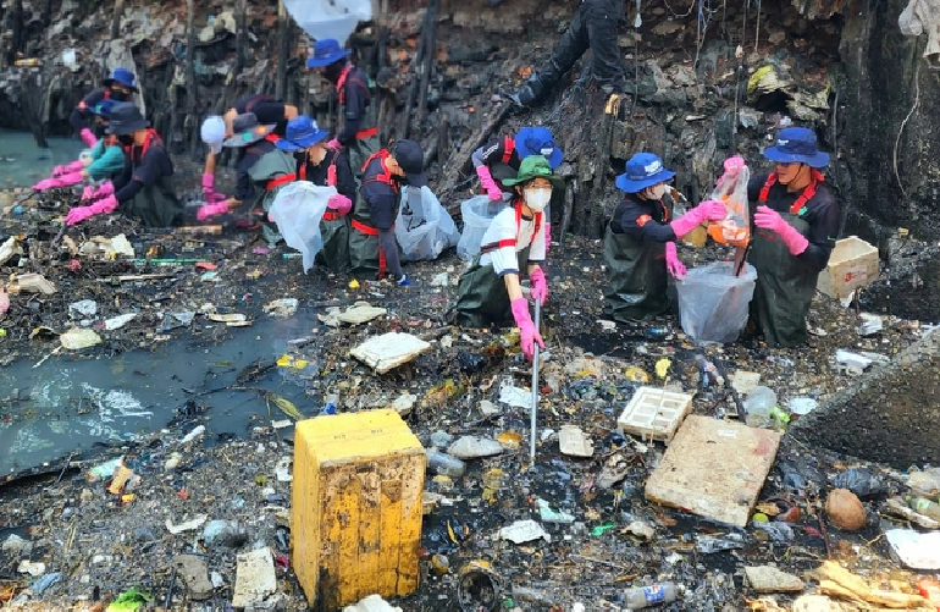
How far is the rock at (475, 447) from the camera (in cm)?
446.9
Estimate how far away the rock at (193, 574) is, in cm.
344.1
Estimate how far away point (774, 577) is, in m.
3.479
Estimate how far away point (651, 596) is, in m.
3.430
